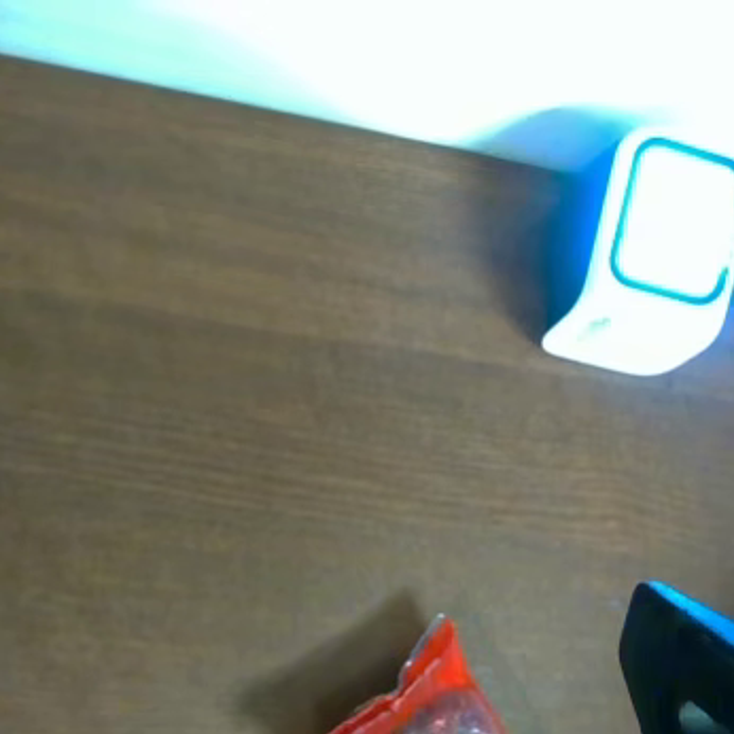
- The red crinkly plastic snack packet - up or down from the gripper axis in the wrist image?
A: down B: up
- A
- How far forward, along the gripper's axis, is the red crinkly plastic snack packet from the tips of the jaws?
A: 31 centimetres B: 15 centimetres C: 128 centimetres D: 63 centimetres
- B
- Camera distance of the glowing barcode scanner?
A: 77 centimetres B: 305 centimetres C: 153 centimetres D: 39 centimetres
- D
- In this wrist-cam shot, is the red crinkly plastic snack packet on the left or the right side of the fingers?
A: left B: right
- B
